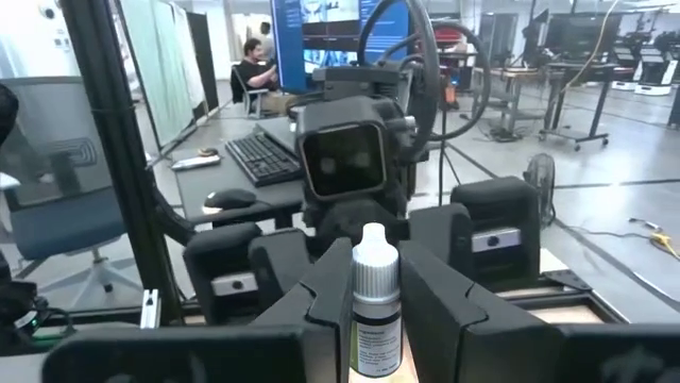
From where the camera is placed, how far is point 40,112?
1640 mm

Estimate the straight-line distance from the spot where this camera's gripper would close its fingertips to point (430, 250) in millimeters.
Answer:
62

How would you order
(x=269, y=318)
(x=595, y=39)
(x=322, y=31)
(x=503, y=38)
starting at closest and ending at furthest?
(x=269, y=318) < (x=322, y=31) < (x=595, y=39) < (x=503, y=38)

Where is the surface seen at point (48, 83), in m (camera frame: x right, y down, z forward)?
(-1.410, -0.527, 1.646)

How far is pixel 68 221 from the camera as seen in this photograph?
1.570 m

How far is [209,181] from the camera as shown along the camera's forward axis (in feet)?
3.308

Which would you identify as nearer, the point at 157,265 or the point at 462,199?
the point at 462,199

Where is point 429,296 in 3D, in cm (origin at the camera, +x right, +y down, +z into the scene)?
(1.9, 2.2, 7.4)

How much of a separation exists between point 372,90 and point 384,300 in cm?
17.6

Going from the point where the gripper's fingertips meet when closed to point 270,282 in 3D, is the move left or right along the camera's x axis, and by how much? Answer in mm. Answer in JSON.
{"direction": "left", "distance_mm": 46}

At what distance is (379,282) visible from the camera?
0.097 meters

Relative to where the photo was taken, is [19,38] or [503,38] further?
[503,38]

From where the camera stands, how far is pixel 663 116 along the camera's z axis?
13.843ft

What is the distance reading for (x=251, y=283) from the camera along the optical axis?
0.196m

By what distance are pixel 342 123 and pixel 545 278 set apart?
66.5 cm

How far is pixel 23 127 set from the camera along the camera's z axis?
1594 millimetres

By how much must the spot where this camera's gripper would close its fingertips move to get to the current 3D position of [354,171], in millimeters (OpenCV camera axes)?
(-3, -30, 84)

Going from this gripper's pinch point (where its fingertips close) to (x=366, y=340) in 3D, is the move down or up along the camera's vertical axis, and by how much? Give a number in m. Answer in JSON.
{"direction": "down", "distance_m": 0.026}

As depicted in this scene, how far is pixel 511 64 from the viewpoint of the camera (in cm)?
448.5

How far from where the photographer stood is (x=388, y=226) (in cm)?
19.1

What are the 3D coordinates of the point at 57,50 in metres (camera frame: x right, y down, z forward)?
(-2.344, -1.178, 2.828)

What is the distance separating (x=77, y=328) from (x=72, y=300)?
1.473 metres

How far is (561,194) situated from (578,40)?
7.174 ft

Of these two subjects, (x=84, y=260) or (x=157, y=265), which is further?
(x=84, y=260)

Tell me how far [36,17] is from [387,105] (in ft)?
12.114

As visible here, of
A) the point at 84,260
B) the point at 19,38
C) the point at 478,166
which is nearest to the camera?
the point at 84,260

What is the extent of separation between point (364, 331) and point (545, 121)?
5109 millimetres
